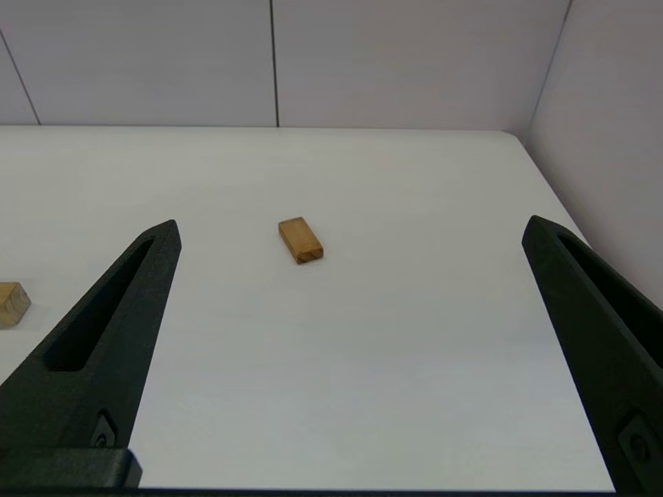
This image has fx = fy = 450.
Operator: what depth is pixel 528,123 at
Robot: I'd say 27.1 in.
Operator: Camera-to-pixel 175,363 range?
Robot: I'd estimate 14.0 in.
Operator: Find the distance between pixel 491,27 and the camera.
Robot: Roughly 23.4 in.
